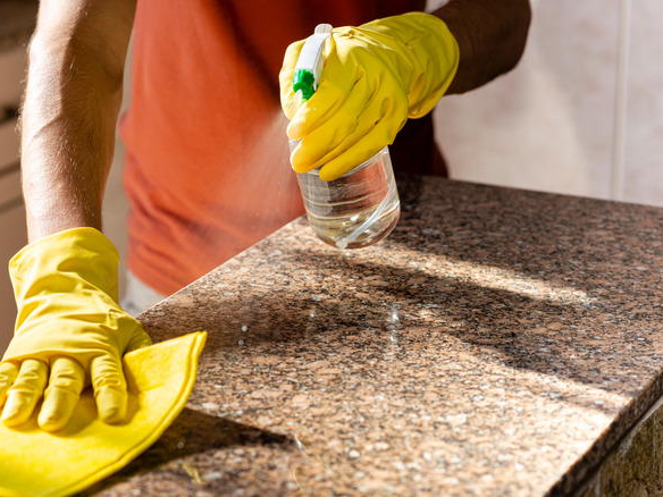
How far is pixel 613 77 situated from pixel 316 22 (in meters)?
0.79

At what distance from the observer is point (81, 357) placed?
0.75m

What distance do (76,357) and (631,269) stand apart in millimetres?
567

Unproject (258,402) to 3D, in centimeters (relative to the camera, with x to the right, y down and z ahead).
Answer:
(-6, 12, 74)

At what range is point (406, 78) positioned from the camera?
0.99 meters

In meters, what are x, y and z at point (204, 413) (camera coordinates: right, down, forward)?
(-0.10, 0.13, 0.73)

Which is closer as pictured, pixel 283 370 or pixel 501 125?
pixel 283 370

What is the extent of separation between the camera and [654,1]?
177cm

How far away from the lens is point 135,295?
146 centimetres

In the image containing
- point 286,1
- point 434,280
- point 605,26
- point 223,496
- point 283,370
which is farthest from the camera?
point 605,26

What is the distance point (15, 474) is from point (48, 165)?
47 cm

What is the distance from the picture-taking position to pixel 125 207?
2.29 metres

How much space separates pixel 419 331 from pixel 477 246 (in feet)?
0.71

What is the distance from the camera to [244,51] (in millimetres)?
1335

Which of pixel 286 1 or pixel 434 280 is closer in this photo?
pixel 434 280

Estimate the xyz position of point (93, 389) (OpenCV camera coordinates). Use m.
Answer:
(-0.19, 0.11, 0.74)

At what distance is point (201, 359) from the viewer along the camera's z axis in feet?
2.67

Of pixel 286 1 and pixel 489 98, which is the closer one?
pixel 286 1

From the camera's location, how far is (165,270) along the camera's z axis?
141 centimetres

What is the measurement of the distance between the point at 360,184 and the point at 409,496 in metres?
0.42

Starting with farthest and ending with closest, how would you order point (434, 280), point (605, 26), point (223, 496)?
point (605, 26) > point (434, 280) > point (223, 496)

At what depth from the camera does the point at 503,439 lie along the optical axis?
2.25 ft

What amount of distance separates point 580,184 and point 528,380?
4.29 feet
